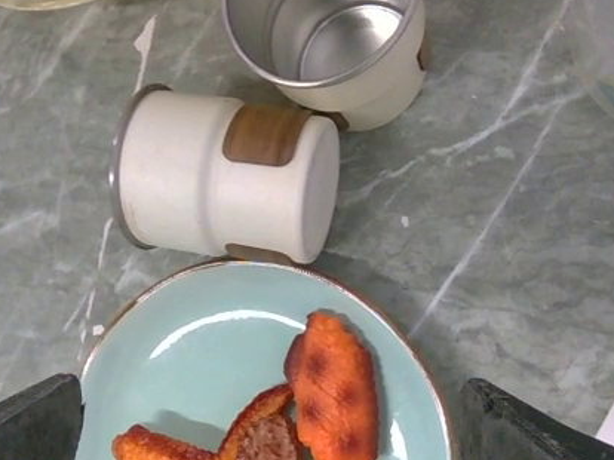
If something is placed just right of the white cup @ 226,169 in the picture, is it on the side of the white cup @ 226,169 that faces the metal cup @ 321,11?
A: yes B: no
A: yes

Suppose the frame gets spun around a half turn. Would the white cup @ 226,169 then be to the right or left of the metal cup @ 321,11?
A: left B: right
B: right

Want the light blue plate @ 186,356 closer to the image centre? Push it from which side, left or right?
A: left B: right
A: left

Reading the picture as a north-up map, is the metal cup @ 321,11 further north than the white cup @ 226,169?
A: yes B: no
A: yes

